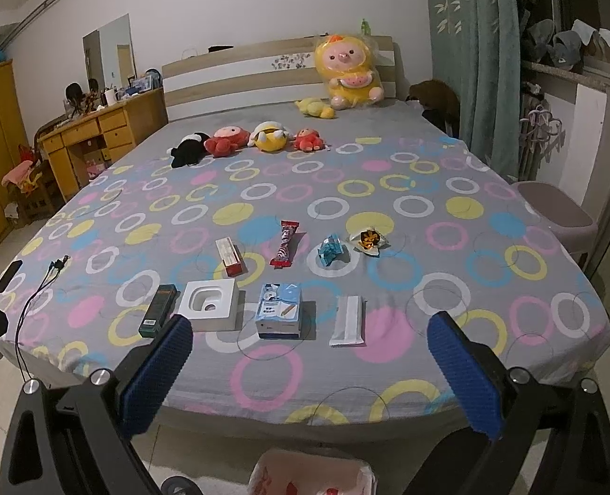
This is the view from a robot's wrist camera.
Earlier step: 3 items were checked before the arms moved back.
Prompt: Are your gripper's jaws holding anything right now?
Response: No, the jaws are open and empty.

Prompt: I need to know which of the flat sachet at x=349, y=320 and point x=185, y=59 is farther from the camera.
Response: Looks like point x=185, y=59.

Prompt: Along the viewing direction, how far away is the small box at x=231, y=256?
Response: The camera is 564 millimetres from the small box at x=231, y=256.

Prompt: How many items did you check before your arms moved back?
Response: I checked 3 items before the arms moved back.

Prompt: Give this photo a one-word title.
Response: Bedroom

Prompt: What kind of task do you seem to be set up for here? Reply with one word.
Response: Sorting

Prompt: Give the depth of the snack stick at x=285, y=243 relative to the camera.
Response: 579 millimetres, roughly.

